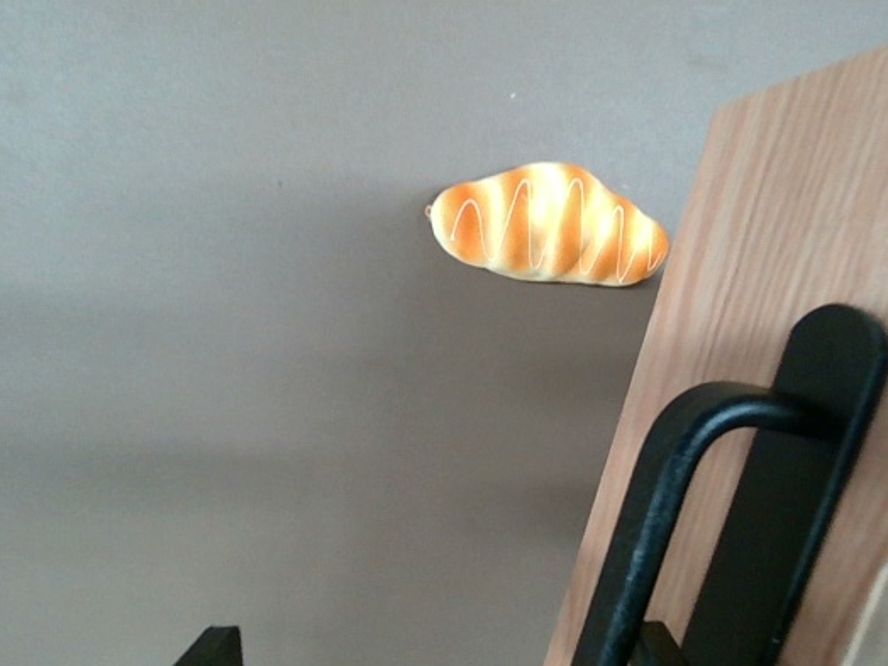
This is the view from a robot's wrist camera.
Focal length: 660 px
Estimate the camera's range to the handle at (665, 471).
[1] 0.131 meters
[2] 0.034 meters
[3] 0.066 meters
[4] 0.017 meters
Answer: 1
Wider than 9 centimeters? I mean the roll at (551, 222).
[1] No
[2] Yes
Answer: 1
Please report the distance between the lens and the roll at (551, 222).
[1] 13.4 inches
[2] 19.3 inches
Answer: 1
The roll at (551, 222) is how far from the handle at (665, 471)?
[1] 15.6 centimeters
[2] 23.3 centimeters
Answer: 2
